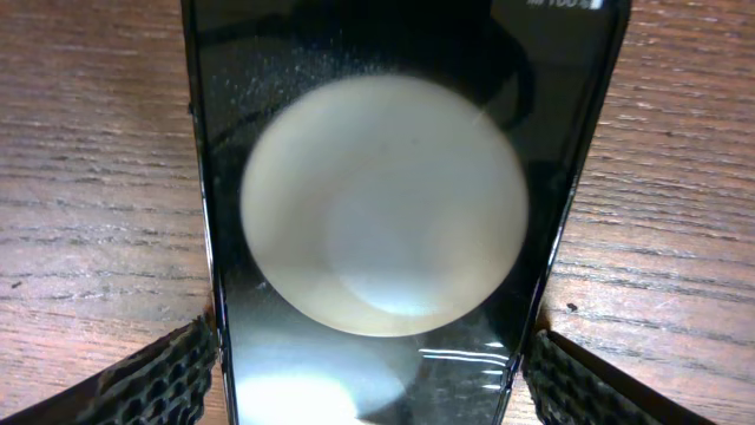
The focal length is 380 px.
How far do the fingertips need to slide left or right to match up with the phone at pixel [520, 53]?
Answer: right: 2.6 centimetres
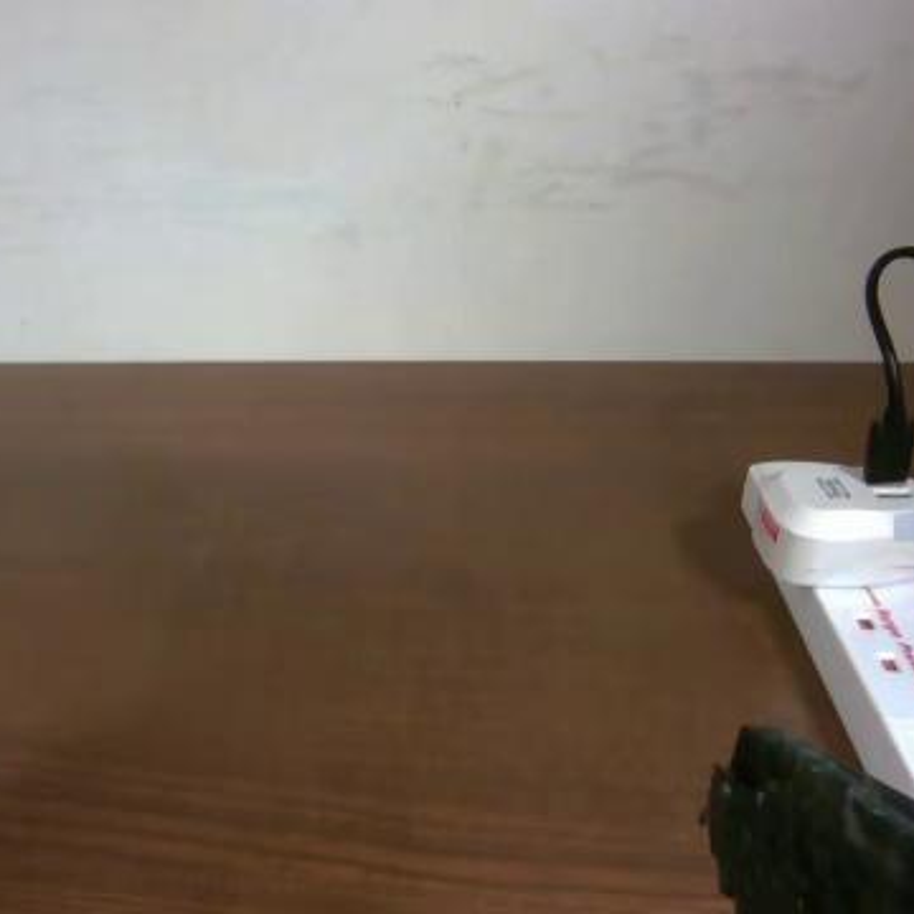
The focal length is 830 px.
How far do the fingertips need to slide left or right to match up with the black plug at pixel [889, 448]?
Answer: right: 22.3 centimetres
